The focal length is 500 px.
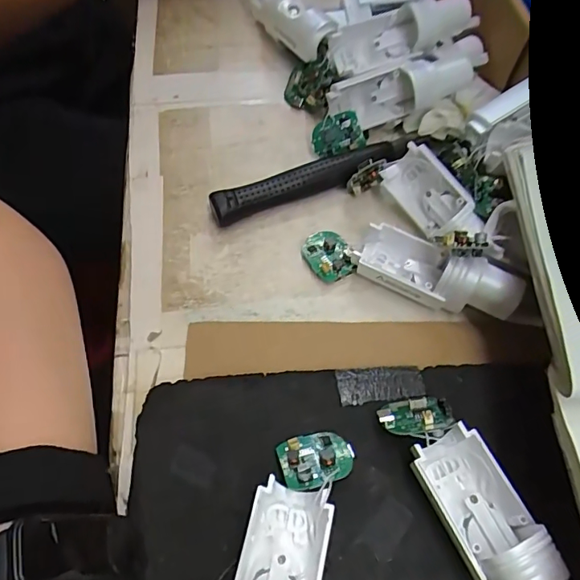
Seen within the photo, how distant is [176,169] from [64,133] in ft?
0.60

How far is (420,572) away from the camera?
22.5 centimetres

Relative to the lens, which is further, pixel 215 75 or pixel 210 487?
pixel 215 75

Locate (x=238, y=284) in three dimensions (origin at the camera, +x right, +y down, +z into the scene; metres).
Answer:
(-0.031, -0.003, 0.305)

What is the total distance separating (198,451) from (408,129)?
253 mm

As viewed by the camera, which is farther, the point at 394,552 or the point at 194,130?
the point at 194,130

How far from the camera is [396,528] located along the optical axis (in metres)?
0.23

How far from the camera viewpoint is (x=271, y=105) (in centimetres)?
37.9

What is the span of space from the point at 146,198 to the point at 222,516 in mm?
203

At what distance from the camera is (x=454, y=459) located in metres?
0.24

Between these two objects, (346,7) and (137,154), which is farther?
(346,7)

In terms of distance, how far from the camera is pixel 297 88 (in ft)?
1.23

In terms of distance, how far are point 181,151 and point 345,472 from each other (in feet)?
0.79

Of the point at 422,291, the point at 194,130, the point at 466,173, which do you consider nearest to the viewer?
the point at 422,291

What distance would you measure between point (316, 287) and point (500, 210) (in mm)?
113

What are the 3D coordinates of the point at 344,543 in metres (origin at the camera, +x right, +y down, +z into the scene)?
(0.025, 0.116, 0.229)

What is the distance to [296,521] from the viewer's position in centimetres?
22.9

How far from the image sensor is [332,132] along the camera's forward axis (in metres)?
0.34

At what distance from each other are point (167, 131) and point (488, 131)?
0.713 feet

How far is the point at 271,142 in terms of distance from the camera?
1.193 ft

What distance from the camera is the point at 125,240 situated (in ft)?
1.04

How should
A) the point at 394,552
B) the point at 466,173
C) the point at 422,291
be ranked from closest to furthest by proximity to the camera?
the point at 394,552
the point at 422,291
the point at 466,173

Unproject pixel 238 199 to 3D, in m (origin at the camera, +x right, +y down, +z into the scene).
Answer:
(-0.033, -0.057, 0.316)
